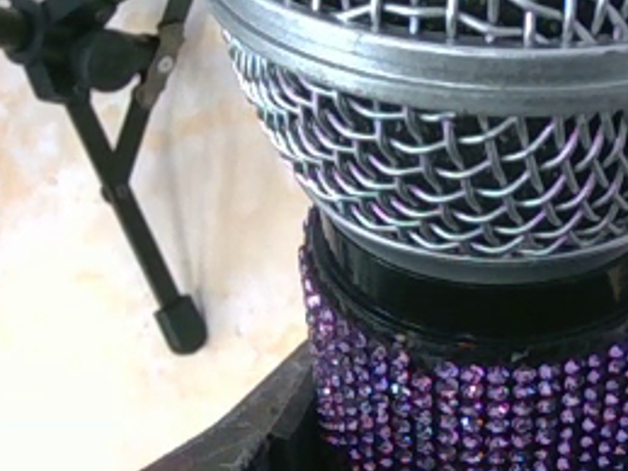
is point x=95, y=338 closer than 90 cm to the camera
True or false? True.
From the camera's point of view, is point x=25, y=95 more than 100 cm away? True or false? False.
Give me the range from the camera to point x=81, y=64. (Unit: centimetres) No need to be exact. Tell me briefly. About 39 cm from the camera.
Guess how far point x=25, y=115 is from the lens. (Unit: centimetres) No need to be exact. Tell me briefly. That's 50 cm.
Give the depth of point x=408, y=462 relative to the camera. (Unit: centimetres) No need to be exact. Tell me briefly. It's about 10 cm away.
